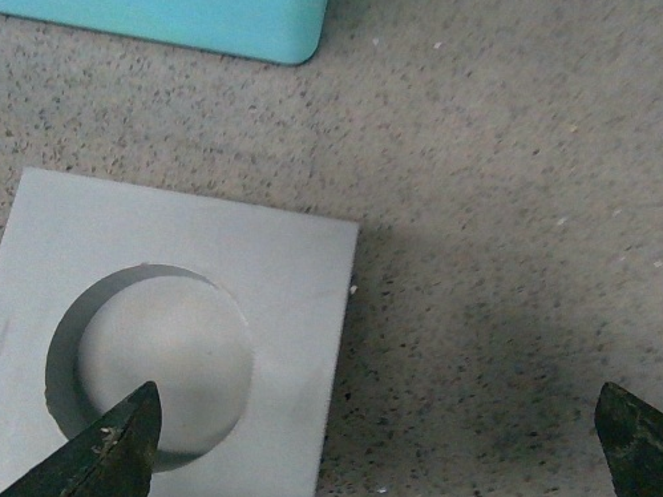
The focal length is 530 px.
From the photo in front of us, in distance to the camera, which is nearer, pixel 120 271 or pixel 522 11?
pixel 120 271

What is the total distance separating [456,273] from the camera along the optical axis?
215 millimetres

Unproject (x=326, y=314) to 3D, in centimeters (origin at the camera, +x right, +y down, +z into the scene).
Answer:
(-0.1, 1.6, 13.0)

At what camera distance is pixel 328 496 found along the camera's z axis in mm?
191

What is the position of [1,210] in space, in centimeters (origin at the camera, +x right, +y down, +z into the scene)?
(-13.5, -1.5, 21.4)

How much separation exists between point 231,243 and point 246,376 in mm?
34

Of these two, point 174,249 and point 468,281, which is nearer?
point 174,249

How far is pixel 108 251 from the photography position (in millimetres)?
133

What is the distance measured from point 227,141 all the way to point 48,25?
9.8 centimetres

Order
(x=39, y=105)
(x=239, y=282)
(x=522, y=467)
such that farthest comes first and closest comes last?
(x=39, y=105)
(x=522, y=467)
(x=239, y=282)

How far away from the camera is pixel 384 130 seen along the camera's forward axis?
0.23 metres

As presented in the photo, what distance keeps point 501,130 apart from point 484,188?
2.8cm

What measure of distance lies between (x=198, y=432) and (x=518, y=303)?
13.9 cm

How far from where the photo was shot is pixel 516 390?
0.669 feet

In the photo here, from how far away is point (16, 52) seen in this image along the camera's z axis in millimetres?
232

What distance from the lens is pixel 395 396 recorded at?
201 millimetres

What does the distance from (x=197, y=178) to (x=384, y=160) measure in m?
0.08

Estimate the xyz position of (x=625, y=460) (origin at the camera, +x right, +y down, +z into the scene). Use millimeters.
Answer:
(51, 37, 90)

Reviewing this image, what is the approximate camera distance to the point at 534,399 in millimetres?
203

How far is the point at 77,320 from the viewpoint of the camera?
0.13 meters

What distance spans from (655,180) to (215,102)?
0.19 m

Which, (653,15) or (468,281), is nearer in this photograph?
(468,281)

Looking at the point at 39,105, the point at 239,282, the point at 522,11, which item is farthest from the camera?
the point at 522,11
